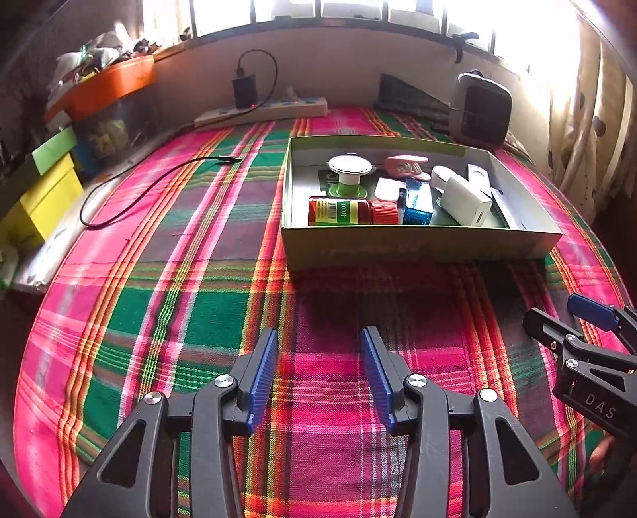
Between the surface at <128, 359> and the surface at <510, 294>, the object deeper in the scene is the surface at <510, 294>.
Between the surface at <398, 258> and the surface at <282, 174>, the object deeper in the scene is the surface at <282, 174>.
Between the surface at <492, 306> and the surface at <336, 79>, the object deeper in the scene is the surface at <336, 79>.
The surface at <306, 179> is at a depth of 0.222 m.
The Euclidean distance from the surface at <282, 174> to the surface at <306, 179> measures 0.031 m.
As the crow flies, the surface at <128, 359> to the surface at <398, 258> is 0.184 m.
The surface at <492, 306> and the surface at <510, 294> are 0.024 m apart.
